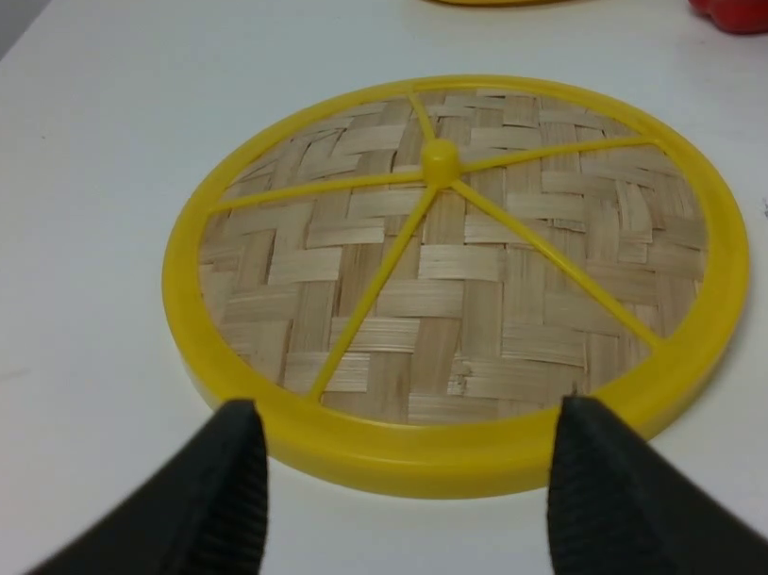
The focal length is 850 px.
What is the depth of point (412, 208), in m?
0.313
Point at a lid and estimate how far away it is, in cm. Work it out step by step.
Pixel: (456, 257)
Edge pixels: (164, 286), (745, 286)
Size in pixels = 745 - 164 = 581 px
Actual size ≈ 20.2 cm
Distance = focal length * actual size / size in pixels = 850 * 20.2 / 581 = 29.6 cm
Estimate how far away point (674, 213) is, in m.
0.314
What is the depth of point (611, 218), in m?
0.309
